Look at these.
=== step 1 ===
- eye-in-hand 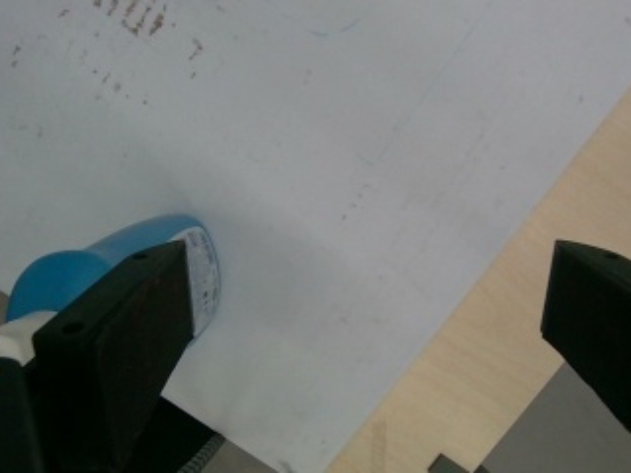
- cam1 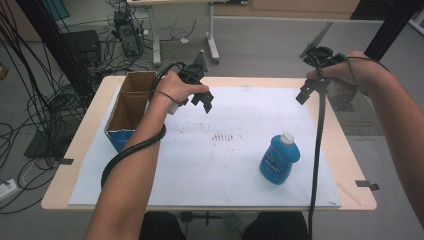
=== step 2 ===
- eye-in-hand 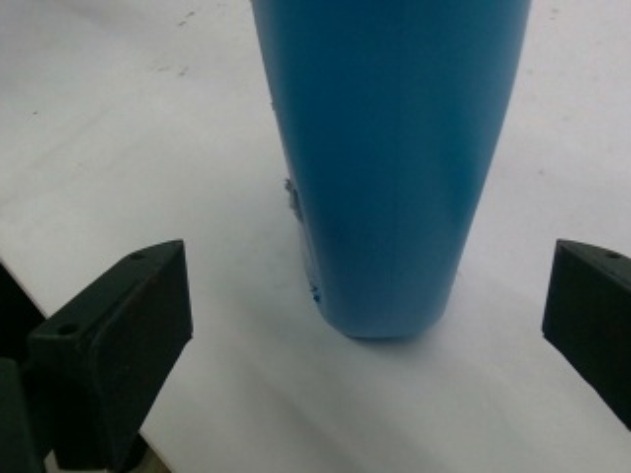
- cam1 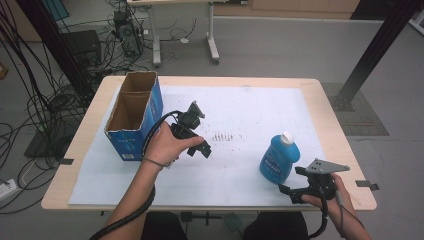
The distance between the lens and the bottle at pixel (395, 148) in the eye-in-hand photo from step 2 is 3 inches.
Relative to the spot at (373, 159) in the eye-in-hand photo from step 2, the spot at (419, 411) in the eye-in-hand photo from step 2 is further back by 2 inches.
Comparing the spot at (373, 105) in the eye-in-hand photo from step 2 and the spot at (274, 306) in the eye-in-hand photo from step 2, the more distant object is the spot at (274, 306) in the eye-in-hand photo from step 2.
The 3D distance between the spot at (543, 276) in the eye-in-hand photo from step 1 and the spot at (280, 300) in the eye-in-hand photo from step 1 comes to 9 inches.
